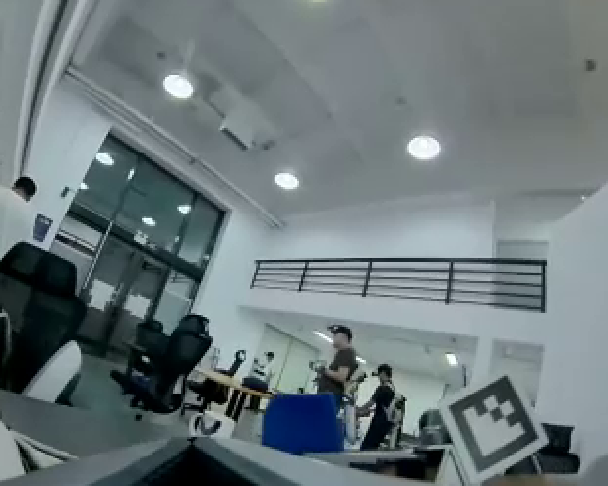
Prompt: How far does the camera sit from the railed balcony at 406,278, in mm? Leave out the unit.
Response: 5640

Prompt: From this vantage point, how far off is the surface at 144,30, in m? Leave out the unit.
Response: 4.361

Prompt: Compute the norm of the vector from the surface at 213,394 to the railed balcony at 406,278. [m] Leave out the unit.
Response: 3.943

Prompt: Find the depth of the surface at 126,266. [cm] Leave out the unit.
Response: 515.2

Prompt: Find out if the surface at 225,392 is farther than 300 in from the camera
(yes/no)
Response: no

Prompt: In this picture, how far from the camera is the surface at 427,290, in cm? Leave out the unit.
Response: 533.2

